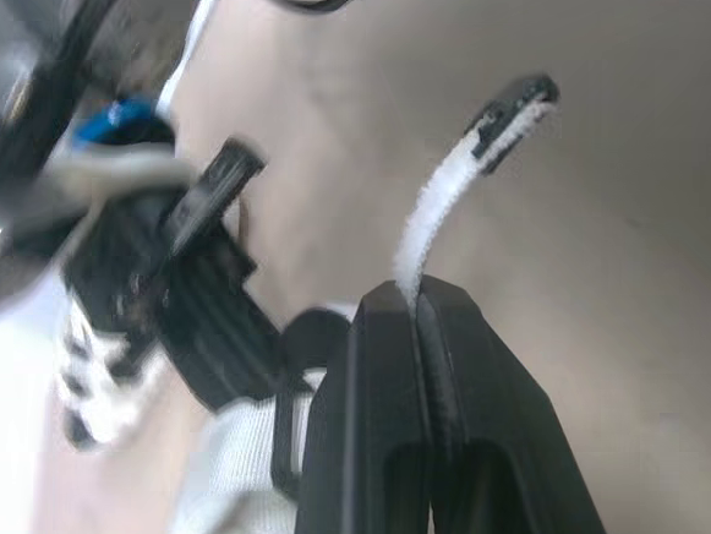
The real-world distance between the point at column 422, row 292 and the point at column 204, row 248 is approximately 12.1 centimeters.
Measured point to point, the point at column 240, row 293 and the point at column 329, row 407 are 12.3 centimeters apart.
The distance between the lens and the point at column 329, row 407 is 6.3 centimeters.
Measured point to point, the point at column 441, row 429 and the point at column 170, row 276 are 13.2 centimeters apart.
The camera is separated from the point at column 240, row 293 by 17.9 centimeters.
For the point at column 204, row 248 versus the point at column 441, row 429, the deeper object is the point at column 204, row 248.
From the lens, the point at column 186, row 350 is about 16.9 centimeters away.
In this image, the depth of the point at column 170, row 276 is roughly 16.9 centimeters.
